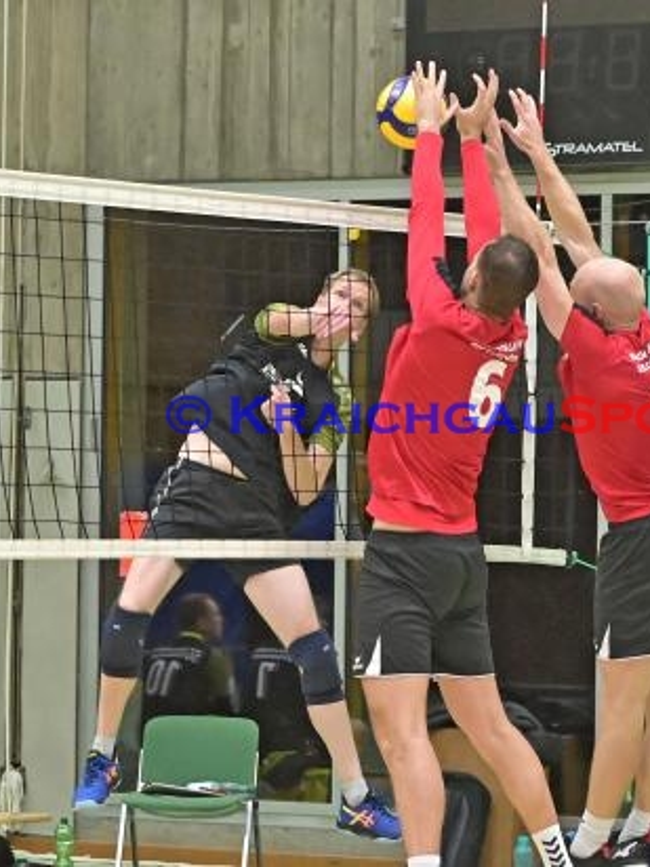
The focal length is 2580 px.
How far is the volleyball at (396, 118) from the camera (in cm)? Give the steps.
Edge pixels: (400, 76), (405, 150)
Real size ≈ 29.7 cm
Size in the image = √((405 − 400)² + (150 − 76)²) = 74 px
Depth = focal length × real size / size in the image = 2580 × 29.7 / 74 = 1035.5 cm
